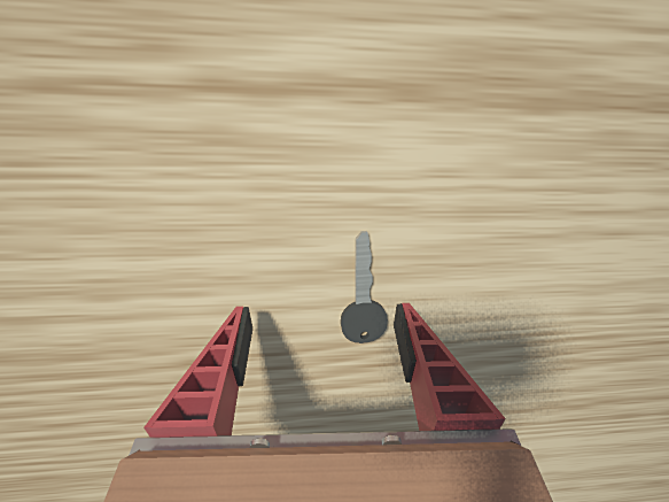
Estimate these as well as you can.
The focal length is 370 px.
The spot at pixel x=444, y=182 appears at a camera distance of 0.143 m.
The key located at x=363, y=306 has a depth from the camera of 0.155 m.
The distance separating the key located at x=363, y=306 and the spot at pixel x=53, y=17 is roughly 0.139 m.
From the spot at pixel x=611, y=16 to the spot at pixel x=608, y=408 it is 0.191 m.
From the lens, the spot at pixel x=611, y=16 is about 0.131 m away.
In the real scene, the spot at pixel x=634, y=465 and the spot at pixel x=601, y=388 are separated by 0.080 m, point to point.
Between the spot at pixel x=608, y=408 and the spot at pixel x=53, y=17, the one closer to the camera is the spot at pixel x=53, y=17.
